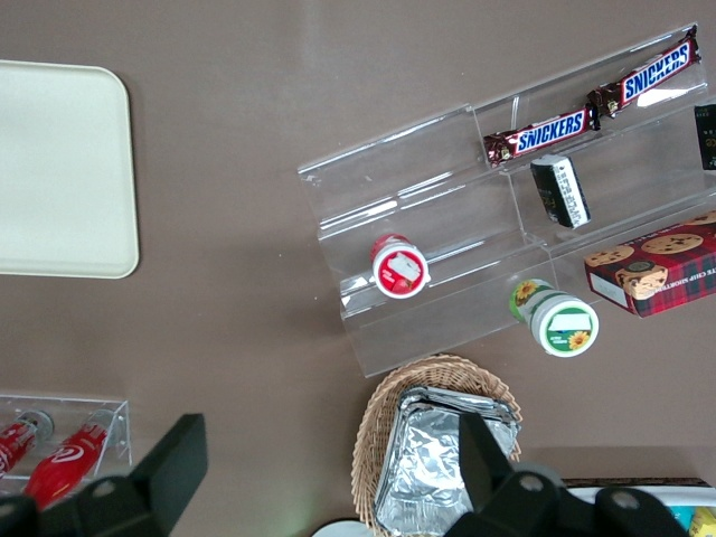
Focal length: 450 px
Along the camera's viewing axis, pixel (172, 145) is 55.2 cm out.
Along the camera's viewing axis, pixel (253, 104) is 54.1 cm out.
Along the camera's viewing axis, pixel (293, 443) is 65.9 cm out.
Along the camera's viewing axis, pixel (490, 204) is 58.0 cm out.
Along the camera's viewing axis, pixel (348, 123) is 54.8 cm out.
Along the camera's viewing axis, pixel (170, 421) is 65.2 cm out.
